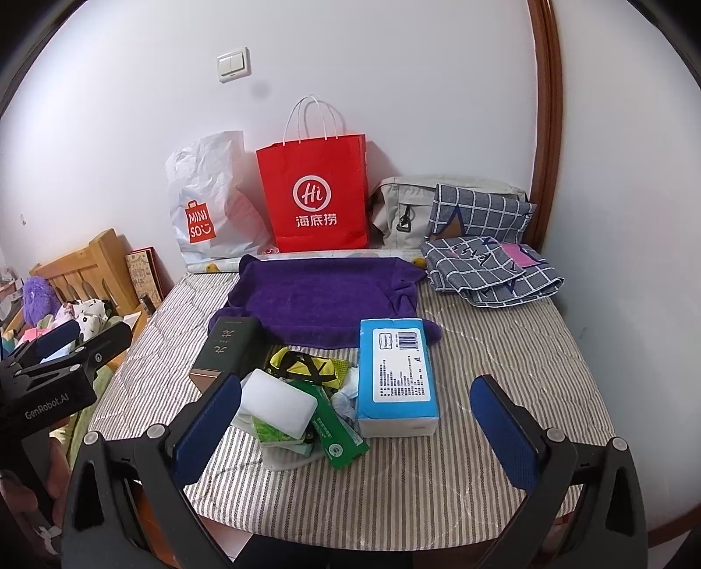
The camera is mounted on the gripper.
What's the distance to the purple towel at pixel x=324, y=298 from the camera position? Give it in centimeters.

around 51.3 centimeters

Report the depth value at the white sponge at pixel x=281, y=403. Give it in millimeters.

around 265 millimeters

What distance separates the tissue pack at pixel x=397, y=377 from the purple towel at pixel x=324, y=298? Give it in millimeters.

around 253 millimeters

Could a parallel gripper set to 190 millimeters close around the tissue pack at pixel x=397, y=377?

yes

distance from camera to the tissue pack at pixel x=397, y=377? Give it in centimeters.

around 30.3 centimeters

